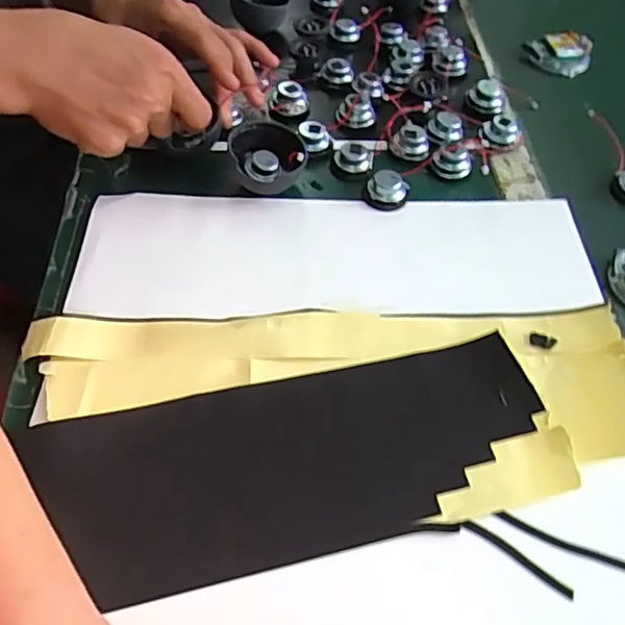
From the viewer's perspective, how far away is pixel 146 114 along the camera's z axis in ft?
1.295

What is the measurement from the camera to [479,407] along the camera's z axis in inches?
13.82

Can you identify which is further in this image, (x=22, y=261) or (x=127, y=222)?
(x=22, y=261)

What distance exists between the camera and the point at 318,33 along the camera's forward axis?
603 millimetres

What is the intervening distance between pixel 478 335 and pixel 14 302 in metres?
0.627

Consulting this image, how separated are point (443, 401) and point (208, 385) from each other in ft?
0.474

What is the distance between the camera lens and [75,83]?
14.80 inches

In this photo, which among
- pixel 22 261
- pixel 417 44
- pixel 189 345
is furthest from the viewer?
pixel 22 261

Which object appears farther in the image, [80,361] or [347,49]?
[347,49]

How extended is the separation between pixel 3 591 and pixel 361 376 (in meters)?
0.220

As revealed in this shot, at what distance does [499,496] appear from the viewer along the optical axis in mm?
322

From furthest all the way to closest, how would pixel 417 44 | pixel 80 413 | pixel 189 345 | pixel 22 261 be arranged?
1. pixel 22 261
2. pixel 417 44
3. pixel 189 345
4. pixel 80 413

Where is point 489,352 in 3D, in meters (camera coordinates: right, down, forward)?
(0.115, 0.026, 0.378)

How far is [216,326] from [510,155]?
308mm

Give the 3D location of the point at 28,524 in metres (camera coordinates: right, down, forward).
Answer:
(-0.123, 0.092, 0.253)

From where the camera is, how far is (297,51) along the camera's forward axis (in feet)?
1.888

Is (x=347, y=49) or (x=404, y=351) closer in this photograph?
(x=404, y=351)

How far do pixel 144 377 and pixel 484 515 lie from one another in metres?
0.214

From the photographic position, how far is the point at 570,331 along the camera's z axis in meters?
0.394

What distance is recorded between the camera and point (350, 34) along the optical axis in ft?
2.007

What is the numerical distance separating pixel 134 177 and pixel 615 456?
1.308ft

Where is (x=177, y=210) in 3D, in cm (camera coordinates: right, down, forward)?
(-10.6, -8.0, 45.7)

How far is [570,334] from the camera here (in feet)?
1.289
